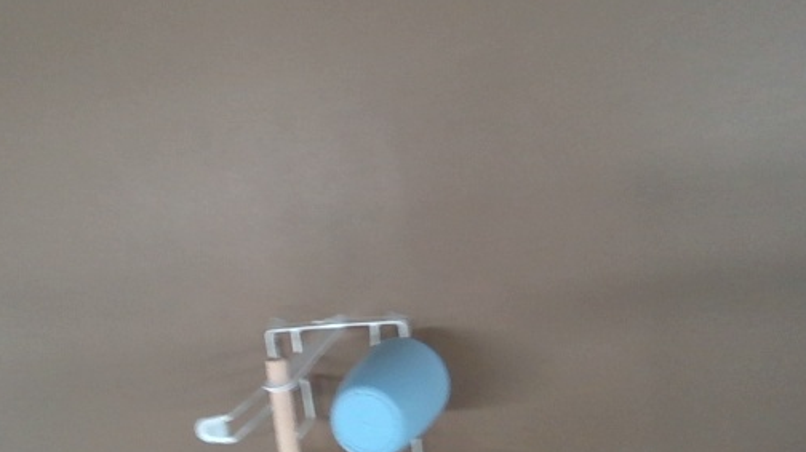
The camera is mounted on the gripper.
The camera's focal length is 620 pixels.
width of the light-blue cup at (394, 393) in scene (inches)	2.7
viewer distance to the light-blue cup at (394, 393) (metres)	0.425
